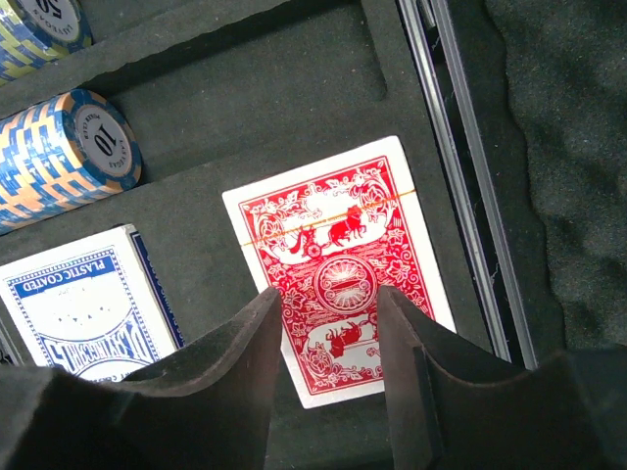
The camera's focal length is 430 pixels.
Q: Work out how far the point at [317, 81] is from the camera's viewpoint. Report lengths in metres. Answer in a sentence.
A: The point at [317, 81] appears at a camera distance of 0.164 m.
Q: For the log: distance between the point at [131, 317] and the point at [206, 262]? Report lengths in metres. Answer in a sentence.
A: Measured point to point, the point at [131, 317] and the point at [206, 262] are 0.038 m apart.
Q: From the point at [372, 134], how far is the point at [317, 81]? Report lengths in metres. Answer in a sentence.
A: The vector from the point at [372, 134] to the point at [317, 81] has a length of 0.037 m.
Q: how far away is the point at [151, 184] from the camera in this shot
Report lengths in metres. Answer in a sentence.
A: The point at [151, 184] is at a depth of 0.163 m.
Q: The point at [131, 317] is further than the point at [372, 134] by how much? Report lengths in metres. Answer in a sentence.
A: The point at [131, 317] is farther from the camera than the point at [372, 134] by 0.027 m.
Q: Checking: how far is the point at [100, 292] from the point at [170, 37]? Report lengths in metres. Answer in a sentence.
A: Taking depth into account, the point at [100, 292] and the point at [170, 37] are 0.100 m apart.
